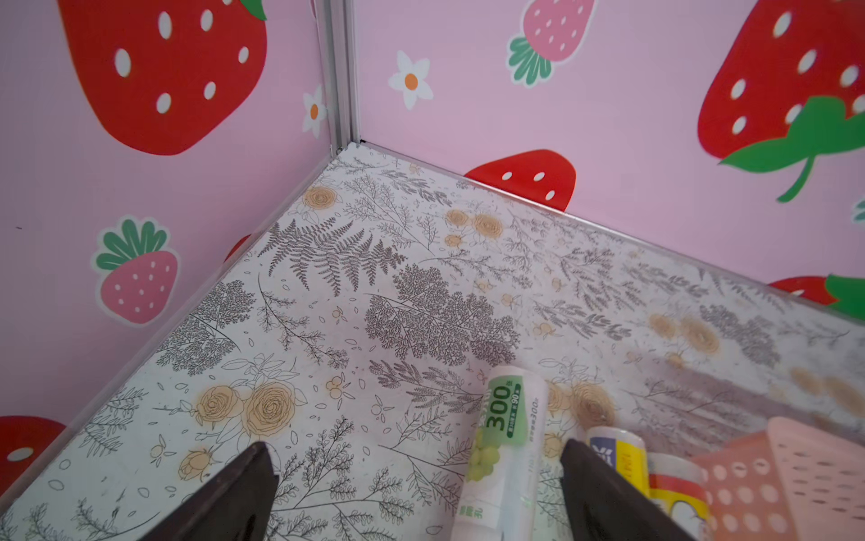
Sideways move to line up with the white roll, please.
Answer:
5.7 cm right, approximately.
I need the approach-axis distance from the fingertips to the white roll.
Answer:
It's 7.3 cm.
